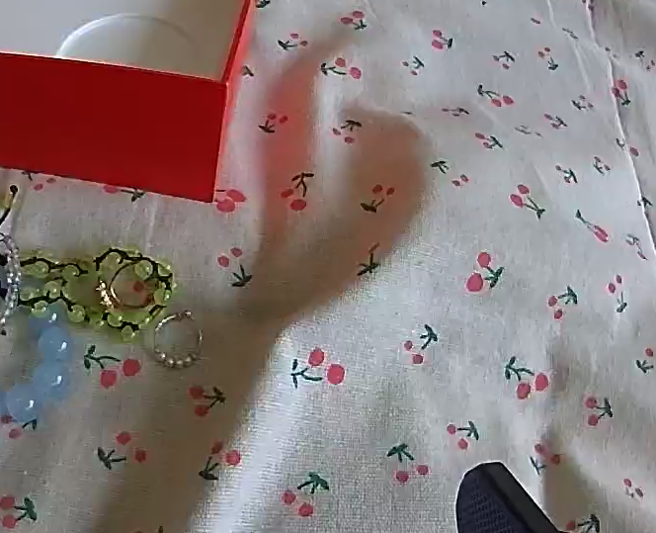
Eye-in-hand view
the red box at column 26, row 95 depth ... 6.8 inches.
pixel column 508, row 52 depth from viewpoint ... 11.7 inches.
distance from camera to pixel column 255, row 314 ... 7.7 inches.
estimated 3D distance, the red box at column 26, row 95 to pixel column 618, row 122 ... 11.2 inches.
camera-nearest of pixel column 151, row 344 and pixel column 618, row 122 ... Pixel column 151, row 344.
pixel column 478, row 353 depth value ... 7.9 inches.
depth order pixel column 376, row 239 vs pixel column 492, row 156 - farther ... Pixel column 492, row 156.
